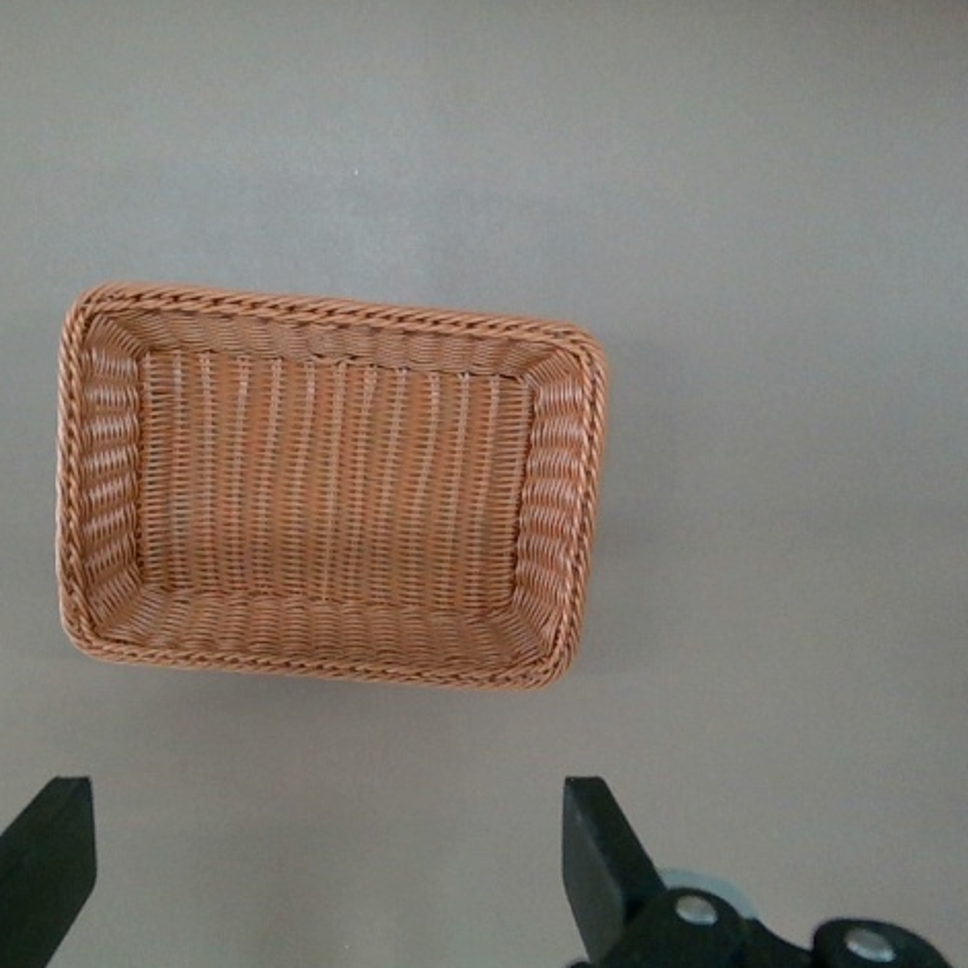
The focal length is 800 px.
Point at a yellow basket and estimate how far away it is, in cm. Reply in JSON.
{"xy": [313, 486], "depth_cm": 56.7}
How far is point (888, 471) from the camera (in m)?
0.580
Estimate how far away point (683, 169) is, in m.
0.542
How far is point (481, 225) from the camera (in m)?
0.544
